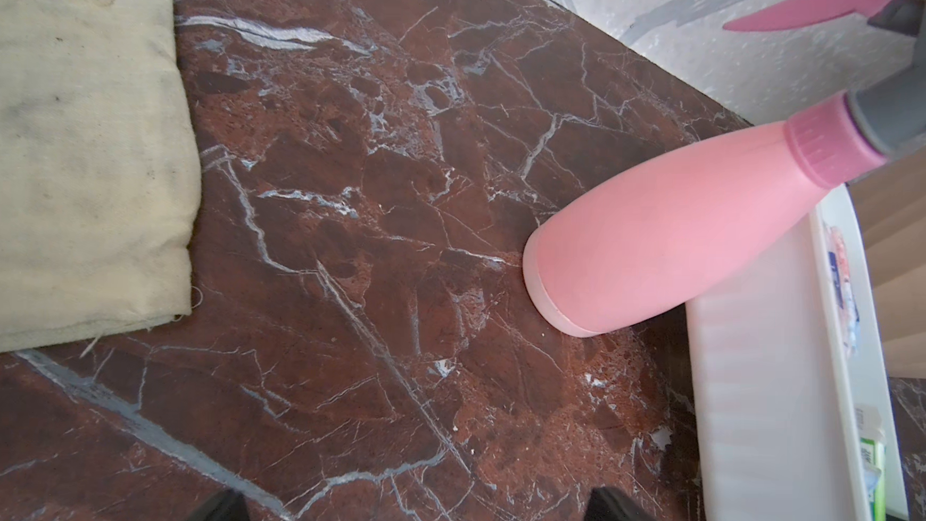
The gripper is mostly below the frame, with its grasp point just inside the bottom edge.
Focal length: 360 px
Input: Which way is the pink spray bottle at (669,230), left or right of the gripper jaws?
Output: Right.
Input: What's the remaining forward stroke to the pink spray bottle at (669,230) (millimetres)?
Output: Around 94 mm.
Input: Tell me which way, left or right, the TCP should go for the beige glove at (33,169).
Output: Left.
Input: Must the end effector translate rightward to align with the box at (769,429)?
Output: Yes.
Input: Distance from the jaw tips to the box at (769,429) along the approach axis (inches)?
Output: Around 2.5 in.
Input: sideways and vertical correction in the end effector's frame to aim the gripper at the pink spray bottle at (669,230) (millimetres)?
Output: Right: 114 mm and up: 43 mm.
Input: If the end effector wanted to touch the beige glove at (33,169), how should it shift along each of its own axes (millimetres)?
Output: Left: 171 mm, up: 66 mm and forward: 106 mm.
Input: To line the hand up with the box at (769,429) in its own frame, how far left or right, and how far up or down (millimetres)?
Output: Right: 166 mm and down: 37 mm.
